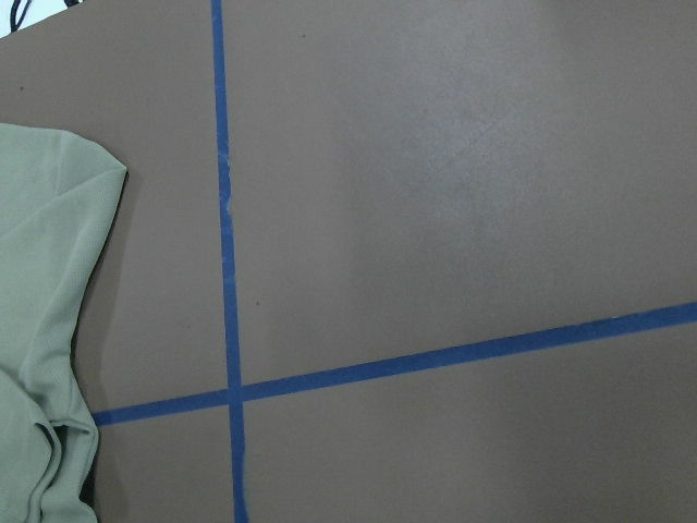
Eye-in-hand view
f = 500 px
(1) Compute the depth of the surface at 203,95 in camera coordinates. In cm, please. Round it.
Solution: 41 cm
(2) Compute the depth of the surface at 200,292 in camera coordinates. In cm, please. Round it.
Solution: 36 cm
(3) Compute the depth of the surface at 309,236 in camera coordinates. In cm, please. Round it.
Solution: 34 cm
(4) Compute the depth of the surface at 290,275 in camera coordinates. In cm, please. Round it.
Solution: 34 cm
(5) Compute the depth of the surface at 76,56 in camera coordinates. In cm, please. Round it.
Solution: 47 cm
(6) Compute the depth of the surface at 606,123 in camera coordinates. In cm, please. Round it.
Solution: 30 cm
(7) Depth estimate for the surface at 191,45, please. In cm, please. Round it.
Solution: 43 cm
(8) Distance of the surface at 203,95 relative to the surface at 191,45 in cm? Round it.
Solution: 6 cm
